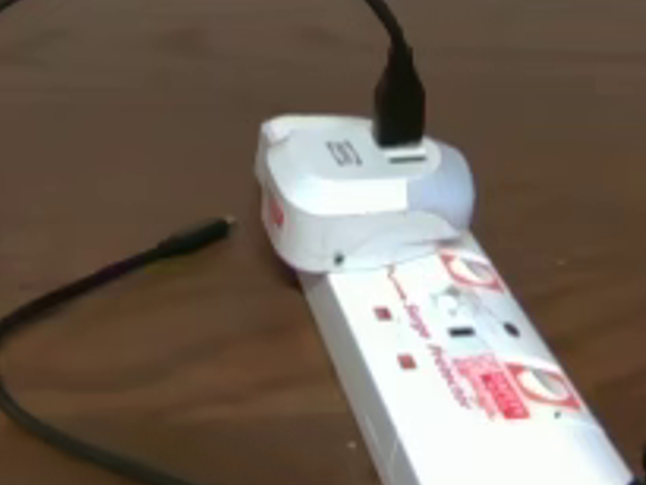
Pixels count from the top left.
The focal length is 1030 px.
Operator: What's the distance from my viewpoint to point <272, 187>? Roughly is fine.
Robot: 0.36 m
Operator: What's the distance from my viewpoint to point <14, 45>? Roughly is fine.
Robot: 0.51 m
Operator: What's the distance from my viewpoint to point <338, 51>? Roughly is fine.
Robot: 0.54 m
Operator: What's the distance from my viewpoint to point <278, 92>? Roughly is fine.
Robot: 0.50 m
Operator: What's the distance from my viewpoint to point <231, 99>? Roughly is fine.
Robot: 0.49 m
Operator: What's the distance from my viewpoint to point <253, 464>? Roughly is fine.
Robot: 0.32 m
